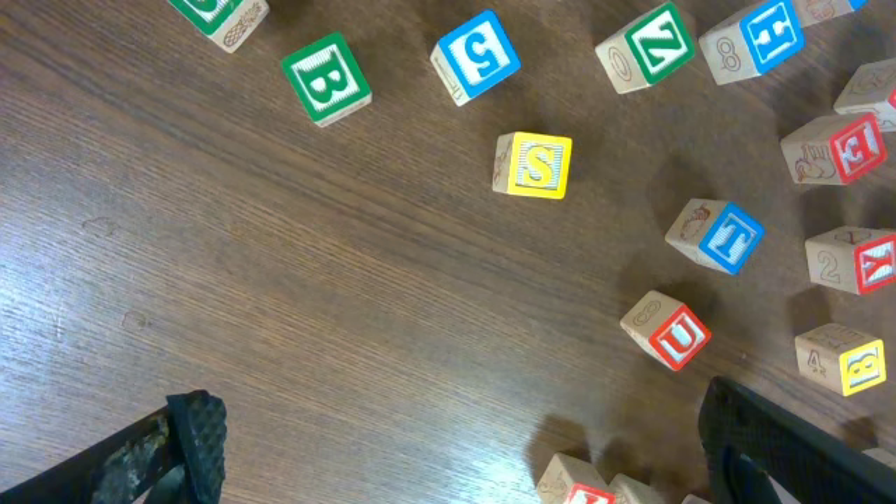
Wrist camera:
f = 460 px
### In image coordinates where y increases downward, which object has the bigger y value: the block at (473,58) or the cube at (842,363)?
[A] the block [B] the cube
B

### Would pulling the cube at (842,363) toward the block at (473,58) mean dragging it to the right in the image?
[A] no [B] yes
A

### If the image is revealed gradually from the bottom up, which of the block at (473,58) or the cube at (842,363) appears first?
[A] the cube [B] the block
A

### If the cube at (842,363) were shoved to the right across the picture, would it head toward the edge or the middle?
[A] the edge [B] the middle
A

